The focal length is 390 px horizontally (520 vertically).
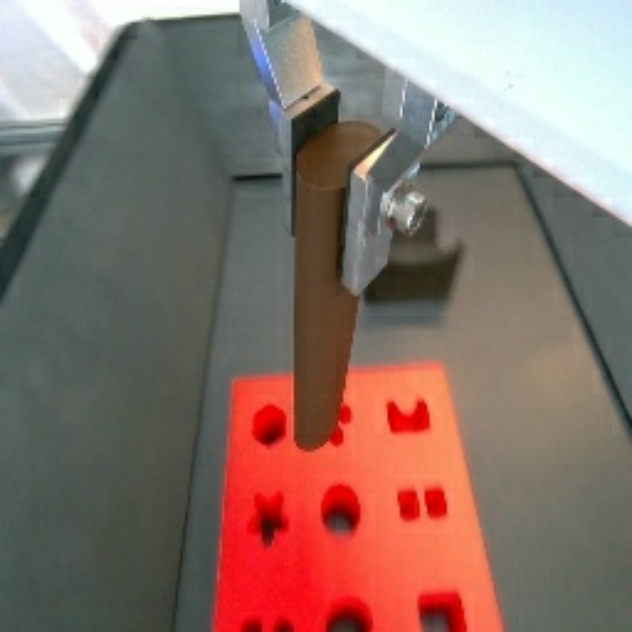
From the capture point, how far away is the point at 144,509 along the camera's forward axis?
36.7cm

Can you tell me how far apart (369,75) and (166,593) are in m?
0.632

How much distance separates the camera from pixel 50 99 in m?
0.787

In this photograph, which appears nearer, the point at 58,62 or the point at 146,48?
the point at 146,48

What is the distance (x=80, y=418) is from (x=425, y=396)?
0.335 meters

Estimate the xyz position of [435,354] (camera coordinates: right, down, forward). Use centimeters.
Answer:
(16.0, 3.4, 48.8)

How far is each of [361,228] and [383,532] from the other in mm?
282

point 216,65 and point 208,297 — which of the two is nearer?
point 208,297

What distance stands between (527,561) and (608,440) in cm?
15.3

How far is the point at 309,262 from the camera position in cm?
14.1

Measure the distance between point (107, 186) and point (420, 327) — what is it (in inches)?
16.25

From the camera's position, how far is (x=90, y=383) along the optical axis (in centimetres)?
36.8

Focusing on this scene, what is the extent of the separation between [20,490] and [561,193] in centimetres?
71.8

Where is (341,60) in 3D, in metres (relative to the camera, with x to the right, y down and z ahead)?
(0.057, -0.330, 0.655)

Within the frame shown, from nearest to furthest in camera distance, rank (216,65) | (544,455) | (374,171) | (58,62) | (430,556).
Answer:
(374,171), (430,556), (544,455), (216,65), (58,62)

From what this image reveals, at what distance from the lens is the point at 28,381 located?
329mm

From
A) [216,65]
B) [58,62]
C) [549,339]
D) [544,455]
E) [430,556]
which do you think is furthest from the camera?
[58,62]

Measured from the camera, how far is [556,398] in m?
0.451

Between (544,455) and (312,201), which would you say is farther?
(544,455)

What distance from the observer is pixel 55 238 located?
39.1 centimetres

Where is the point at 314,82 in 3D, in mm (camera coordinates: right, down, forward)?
(2, -59, 128)

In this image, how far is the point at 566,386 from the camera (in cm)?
45.8

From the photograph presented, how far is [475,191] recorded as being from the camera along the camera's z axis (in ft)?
2.096
